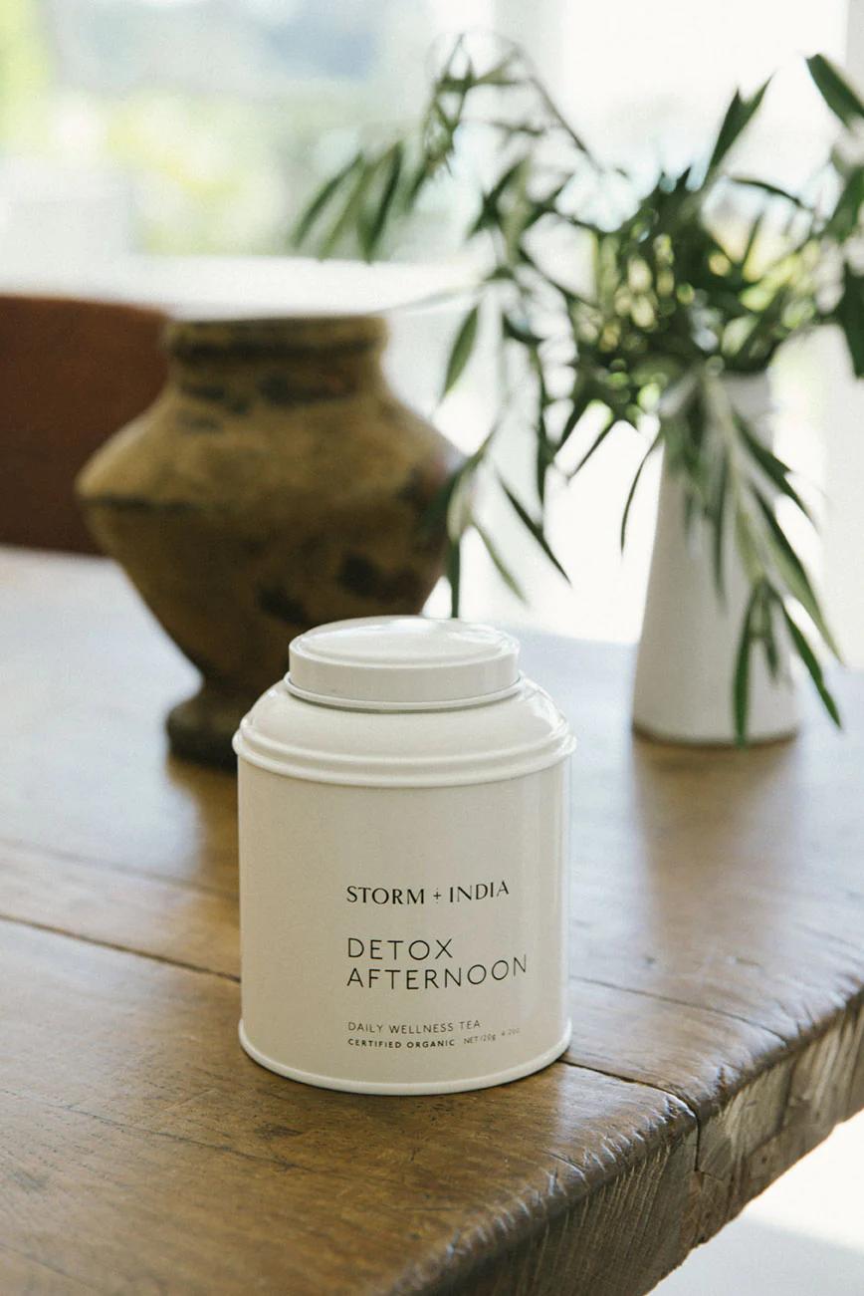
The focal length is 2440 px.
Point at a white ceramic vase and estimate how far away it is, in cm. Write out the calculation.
Location: (704, 623)
Endpoints: (701, 741), (727, 376)
Apparent span = sqrt((727 - 701)^2 + (741 - 376)^2) = 366 px
True span: about 17.6 cm
Depth = focal length * true span / apparent span = 2440 * 17.6 / 366 = 117.3 cm
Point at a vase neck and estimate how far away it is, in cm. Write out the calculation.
Location: (279, 354)
Endpoints: (167, 349), (379, 357)
Apparent span = sqrt((379 - 167)^2 + (357 - 349)^2) = 212 px
True span: about 9.5 cm
Depth = focal length * true span / apparent span = 2440 * 9.5 / 212 = 109.3 cm
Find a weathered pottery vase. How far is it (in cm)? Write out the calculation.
Location: (267, 503)
Endpoints: (177, 752), (333, 320)
Apparent span = sqrt((333 - 177)^2 + (752 - 320)^2) = 459 px
True span: about 20.4 cm
Depth = focal length * true span / apparent span = 2440 * 20.4 / 459 = 108.4 cm
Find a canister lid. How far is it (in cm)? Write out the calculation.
Location: (402, 663)
Endpoints: (291, 663), (516, 661)
Apparent span = sqrt((516 - 291)^2 + (663 - 661)^2) = 225 px
True span: about 7.2 cm
Depth = focal length * true span / apparent span = 2440 * 7.2 / 225 = 78.1 cm
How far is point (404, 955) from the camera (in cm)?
76.5
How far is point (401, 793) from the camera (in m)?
0.76
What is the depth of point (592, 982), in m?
0.87
